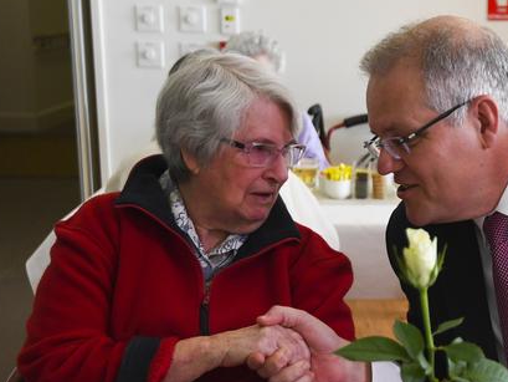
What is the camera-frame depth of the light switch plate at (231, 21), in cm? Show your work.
Opposite edges: (229, 6), (229, 35)
Physical span across the line of sight ≈ 16.2 cm
Span in the image = 35 - 6 = 29 px
Focal length ≈ 990 px
Depth = focal length × physical span / span in the image = 990 × 16.2 / 29 = 553.0 cm
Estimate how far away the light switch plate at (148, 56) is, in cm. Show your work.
Opposite edges: (135, 54), (164, 54)
Physical span across the line of sight ≈ 16.5 cm
Span in the image = 164 - 135 = 29 px
Depth = focal length × physical span / span in the image = 990 × 16.5 / 29 = 563.3 cm
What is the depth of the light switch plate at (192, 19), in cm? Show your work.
Opposite edges: (178, 19), (206, 19)
Physical span across the line of sight ≈ 15.7 cm
Span in the image = 206 - 178 = 28 px
Depth = focal length × physical span / span in the image = 990 × 15.7 / 28 = 555.1 cm
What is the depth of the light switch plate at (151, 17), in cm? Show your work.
Opposite edges: (134, 18), (164, 18)
Physical span across the line of sight ≈ 16.6 cm
Span in the image = 164 - 134 = 30 px
Depth = focal length × physical span / span in the image = 990 × 16.6 / 30 = 547.8 cm
